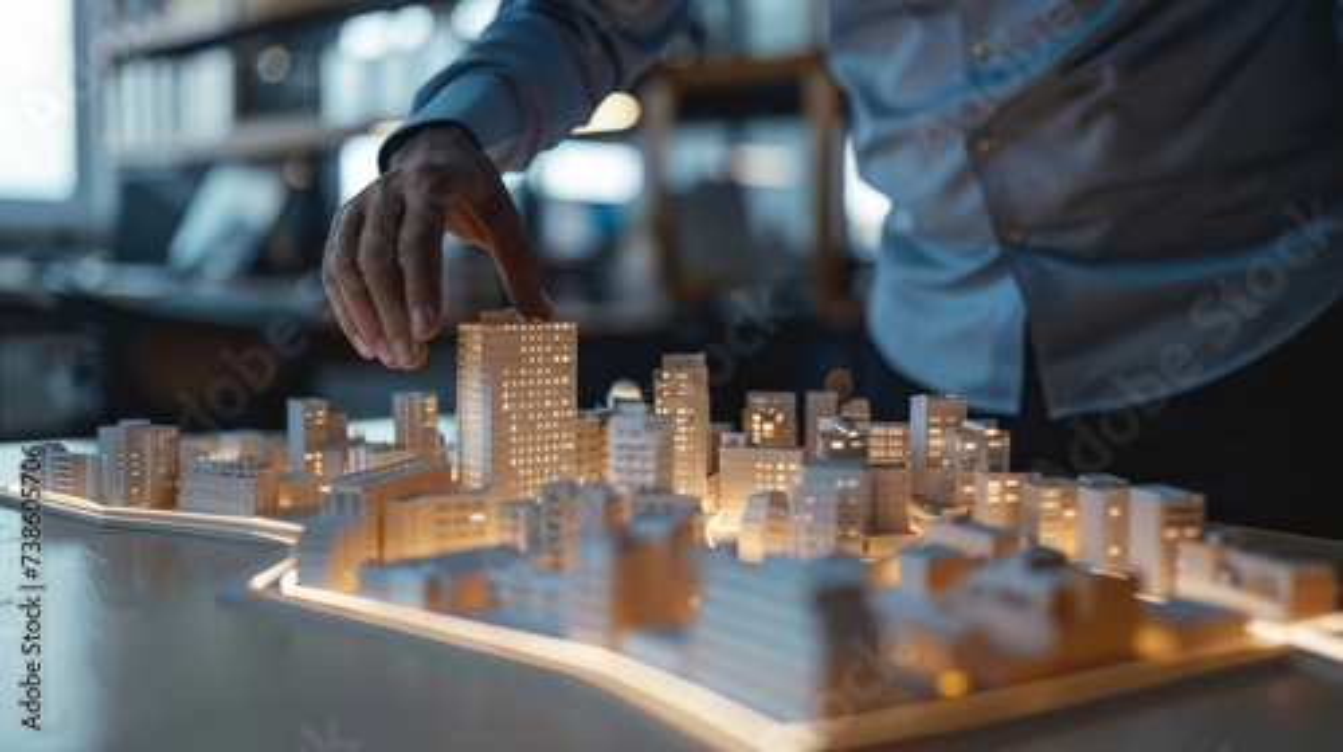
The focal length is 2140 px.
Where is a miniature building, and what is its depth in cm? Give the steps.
Pixel: (1013, 624)
Endpoints: (885, 645), (1137, 605)
Size in pixels = sqrt((1137 - 885)^2 + (645 - 605)^2) = 255 px
Actual size ≈ 14.9 cm
Distance = focal length * actual size / size in pixels = 2140 * 14.9 / 255 = 125.0 cm
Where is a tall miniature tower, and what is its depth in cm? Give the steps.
Pixel: (514, 404)
Endpoints: (492, 517), (517, 315)
Size in pixels = sqrt((517 - 492)^2 + (517 - 315)^2) = 204 px
Actual size ≈ 15.7 cm
Distance = focal length * actual size / size in pixels = 2140 * 15.7 / 204 = 164.7 cm
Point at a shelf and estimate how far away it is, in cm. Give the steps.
Pixel: (245, 143)
Endpoints: (111, 157), (390, 119)
Size in pixels = sqrt((390 - 111)^2 + (157 - 119)^2) = 282 px
Actual size ≈ 53.8 cm
Distance = focal length * actual size / size in pixels = 2140 * 53.8 / 282 = 408.3 cm
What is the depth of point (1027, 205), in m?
1.905
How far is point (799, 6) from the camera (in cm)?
320.8
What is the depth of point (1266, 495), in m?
1.814
